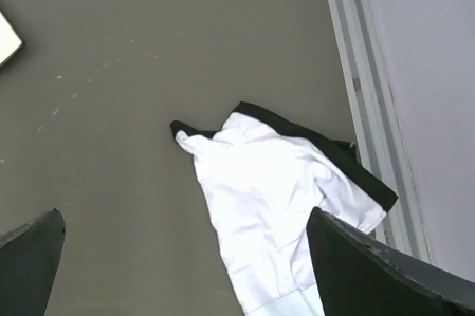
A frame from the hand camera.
What's the lateral misalignment of the metal rail located at column 365, row 84 relative to the jaws? (Unit: inches) No need to be exact.

right: 8 inches

Can you tell how far the metal rail located at column 365, row 84 is from the camera? (Unit: inches) No need to be exact.

18 inches

